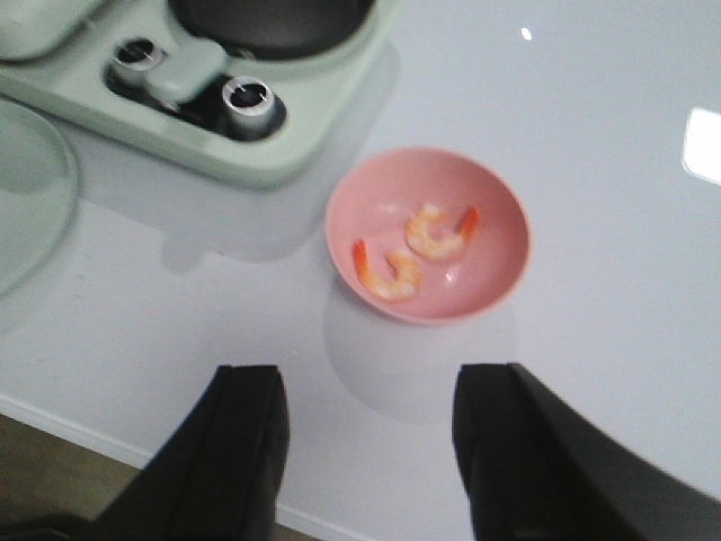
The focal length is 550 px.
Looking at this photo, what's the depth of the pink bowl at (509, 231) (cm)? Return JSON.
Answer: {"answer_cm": 37.6}
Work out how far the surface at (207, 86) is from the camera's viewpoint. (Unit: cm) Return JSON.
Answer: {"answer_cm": 38.6}
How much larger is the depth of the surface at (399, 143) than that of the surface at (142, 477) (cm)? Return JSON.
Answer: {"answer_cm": 37.3}
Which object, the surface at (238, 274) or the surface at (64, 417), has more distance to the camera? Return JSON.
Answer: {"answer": "surface at (238, 274)"}
